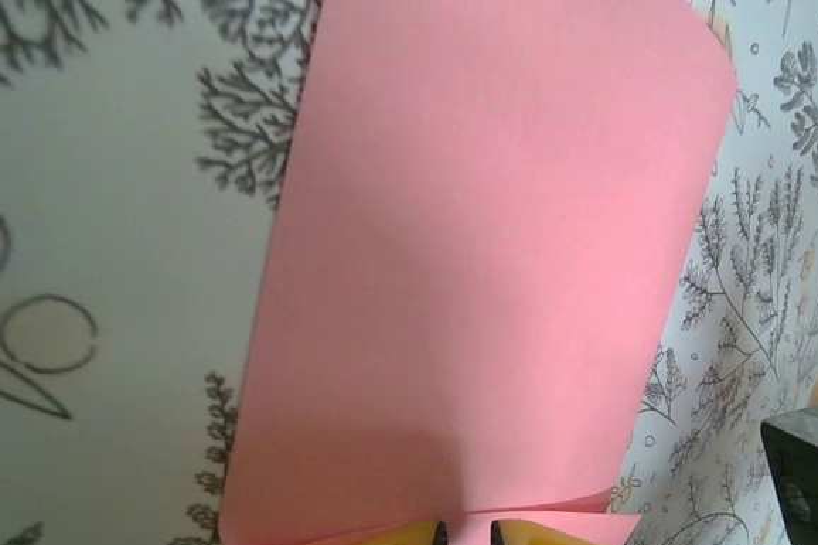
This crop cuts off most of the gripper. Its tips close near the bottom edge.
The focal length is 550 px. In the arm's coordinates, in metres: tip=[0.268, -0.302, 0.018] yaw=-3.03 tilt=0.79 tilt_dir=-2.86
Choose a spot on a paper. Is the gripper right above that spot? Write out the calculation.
Paper: pixel (473, 285)
Spot straight below the gripper: (451, 531)
Error right in the image ≈ 0.006 m
Error up in the image ≈ 0.044 m
Image right, in the arm's axes = (cos(yaw), sin(yaw)) = (cos(-3.03), sin(-3.03)) = (-0.994, -0.111)
Image up, in the arm's axes = (-sin(yaw), cos(yaw)) = (0.111, -0.994)
Move = error right * image right + error up * image up = 0.006 * (-0.994, -0.111) + 0.044 * (0.111, -0.994) = (-0.001, -0.044) m
Target = tip + move = (0.268, -0.302) + (-0.001, -0.044) = (0.267, -0.346) m
Length of the move = sqrt((-0.001)^2 + (-0.044)^2) = 0.044 m
Lined up (within 0.02 m)? 0.044 >= 0.02, so no
